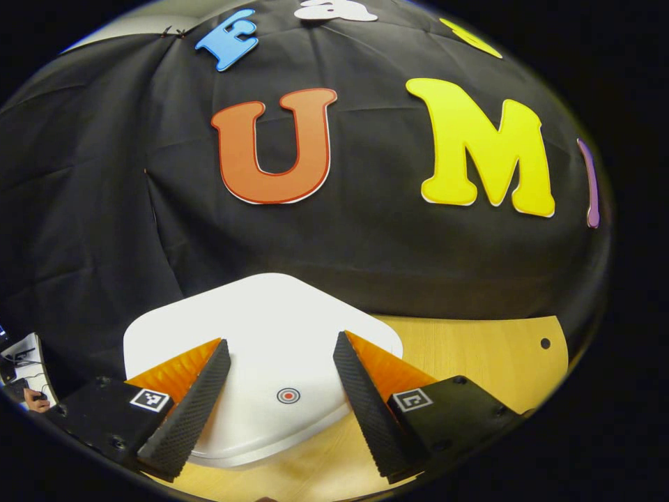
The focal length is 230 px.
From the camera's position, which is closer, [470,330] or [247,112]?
[247,112]

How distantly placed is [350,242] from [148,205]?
0.581 m

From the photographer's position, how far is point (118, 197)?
37.4 cm

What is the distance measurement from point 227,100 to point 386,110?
369 millimetres

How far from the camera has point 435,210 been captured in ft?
1.268

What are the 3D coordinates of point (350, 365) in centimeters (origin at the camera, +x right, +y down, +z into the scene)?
(1.3, 7.6, 11.6)

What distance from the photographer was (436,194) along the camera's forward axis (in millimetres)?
374

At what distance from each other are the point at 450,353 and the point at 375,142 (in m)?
0.509

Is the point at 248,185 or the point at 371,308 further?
the point at 371,308

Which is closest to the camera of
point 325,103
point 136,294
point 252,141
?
point 325,103

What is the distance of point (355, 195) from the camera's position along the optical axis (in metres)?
0.412

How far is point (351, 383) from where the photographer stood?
10.6 cm

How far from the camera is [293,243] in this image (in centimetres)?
47.8

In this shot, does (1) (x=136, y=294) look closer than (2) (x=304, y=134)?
No

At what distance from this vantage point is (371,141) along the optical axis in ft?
1.204

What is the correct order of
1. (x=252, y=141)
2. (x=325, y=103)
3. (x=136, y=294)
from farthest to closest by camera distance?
(x=136, y=294), (x=252, y=141), (x=325, y=103)

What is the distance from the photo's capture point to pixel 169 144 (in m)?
0.415

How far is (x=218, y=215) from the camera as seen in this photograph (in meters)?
0.486

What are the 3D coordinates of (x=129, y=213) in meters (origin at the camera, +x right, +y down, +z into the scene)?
(-0.559, -0.127, 0.417)

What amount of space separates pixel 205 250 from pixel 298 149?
1.300ft

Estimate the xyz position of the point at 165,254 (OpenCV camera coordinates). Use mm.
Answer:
(-498, 11, 524)

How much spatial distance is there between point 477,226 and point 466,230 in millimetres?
26

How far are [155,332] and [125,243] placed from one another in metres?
0.524
